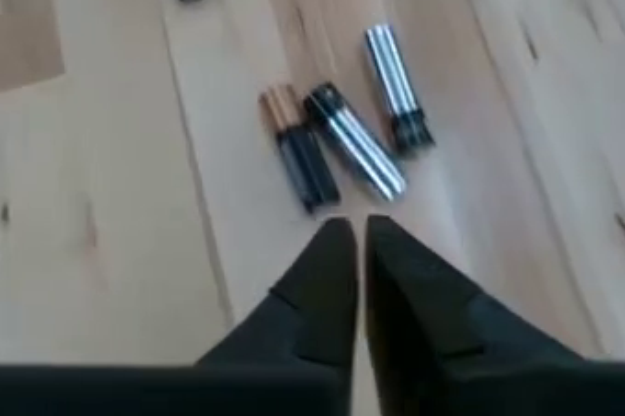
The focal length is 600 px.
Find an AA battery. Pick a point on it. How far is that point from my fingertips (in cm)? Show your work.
Where the fingertips would meet: pixel (352, 245), depth ≈ 10.9 cm
AA battery: pixel (366, 157), depth ≈ 21.7 cm
Ahead = object depth - fingertip depth = 21.7 - 10.9 = 10.8 cm
Right of the fingertips ≈ 1.5 cm
Down from the fingertips ≈ -1.4 cm
Straight-line distance = sqrt(ahead^2 + right^2 + down^2) = sqrt(10.8^2 + 1.5^2 + (-1.4)^2) = 11.0 cm
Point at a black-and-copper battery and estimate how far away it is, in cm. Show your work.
Position in the image: (300, 155)
Opposite edges: (272, 87), (323, 205)
Apparent size = sqrt((323 - 272)^2 + (205 - 87)^2) = 129 px
Physical size ≈ 4.8 cm
Depth = focal length * physical size / apparent size = 600 * 4.8 / 129 = 22.3 cm
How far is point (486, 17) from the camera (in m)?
0.238
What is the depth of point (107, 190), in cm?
23.1
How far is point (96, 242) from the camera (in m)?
0.227
